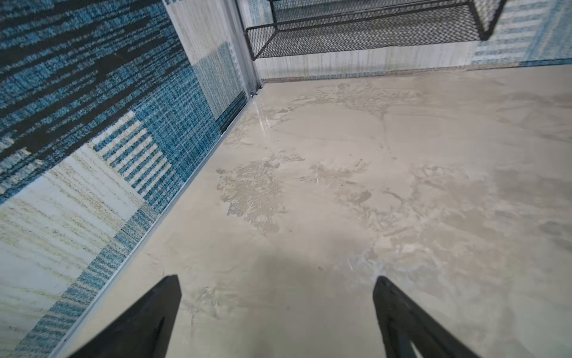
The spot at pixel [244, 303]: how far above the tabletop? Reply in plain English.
The spot at pixel [244, 303] is 0 millimeters above the tabletop.
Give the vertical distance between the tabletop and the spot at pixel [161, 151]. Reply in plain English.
The spot at pixel [161, 151] is 27 millimeters above the tabletop.
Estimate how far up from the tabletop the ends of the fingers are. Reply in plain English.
To bring its tips level with the tabletop, the hand must descend 95 millimeters.
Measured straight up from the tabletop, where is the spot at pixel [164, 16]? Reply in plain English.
Relative to the tabletop, the height of the spot at pixel [164, 16] is 172 millimeters.
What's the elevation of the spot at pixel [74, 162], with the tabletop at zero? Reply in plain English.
The spot at pixel [74, 162] is 92 millimeters above the tabletop.
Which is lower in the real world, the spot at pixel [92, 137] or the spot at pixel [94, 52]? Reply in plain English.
Of the spot at pixel [92, 137] and the spot at pixel [94, 52], the spot at pixel [92, 137] is lower.
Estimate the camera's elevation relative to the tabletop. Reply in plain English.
The camera is 195 millimeters above the tabletop.
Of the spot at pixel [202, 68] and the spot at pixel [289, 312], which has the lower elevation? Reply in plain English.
Of the spot at pixel [202, 68] and the spot at pixel [289, 312], the spot at pixel [289, 312] is lower.
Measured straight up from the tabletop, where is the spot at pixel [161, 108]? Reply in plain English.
Measured up from the tabletop, the spot at pixel [161, 108] is at 76 millimeters.
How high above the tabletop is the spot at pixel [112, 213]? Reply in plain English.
The spot at pixel [112, 213] is 15 millimeters above the tabletop.
